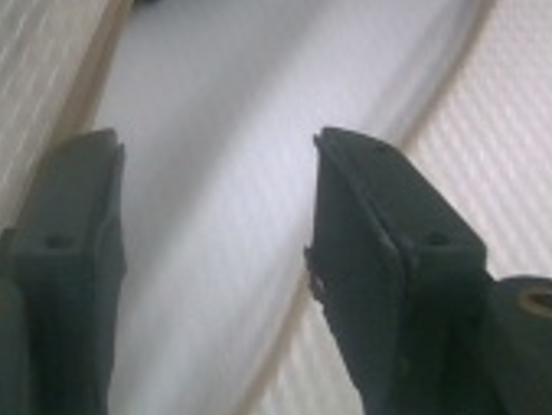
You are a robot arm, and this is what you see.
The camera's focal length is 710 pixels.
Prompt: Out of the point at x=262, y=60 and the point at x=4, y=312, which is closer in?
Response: Going with the point at x=4, y=312.

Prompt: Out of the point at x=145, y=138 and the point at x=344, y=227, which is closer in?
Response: Going with the point at x=344, y=227.

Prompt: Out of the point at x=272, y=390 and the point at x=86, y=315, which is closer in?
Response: Going with the point at x=86, y=315.

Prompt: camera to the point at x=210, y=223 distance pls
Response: It's roughly 15.2 cm from the lens.

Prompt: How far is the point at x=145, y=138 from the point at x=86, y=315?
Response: I'd say 8.8 cm.

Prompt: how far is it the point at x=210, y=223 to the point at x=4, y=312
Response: Approximately 8.7 cm.

